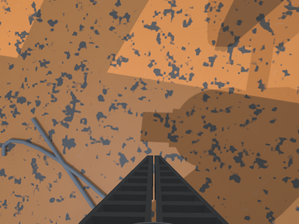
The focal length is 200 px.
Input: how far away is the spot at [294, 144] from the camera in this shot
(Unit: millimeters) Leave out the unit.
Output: 174
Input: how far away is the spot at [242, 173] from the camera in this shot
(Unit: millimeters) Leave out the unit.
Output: 179
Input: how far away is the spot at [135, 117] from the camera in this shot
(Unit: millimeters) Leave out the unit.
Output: 190
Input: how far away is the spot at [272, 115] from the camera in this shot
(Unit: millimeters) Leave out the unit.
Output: 176
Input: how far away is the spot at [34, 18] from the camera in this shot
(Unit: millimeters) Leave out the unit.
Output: 203
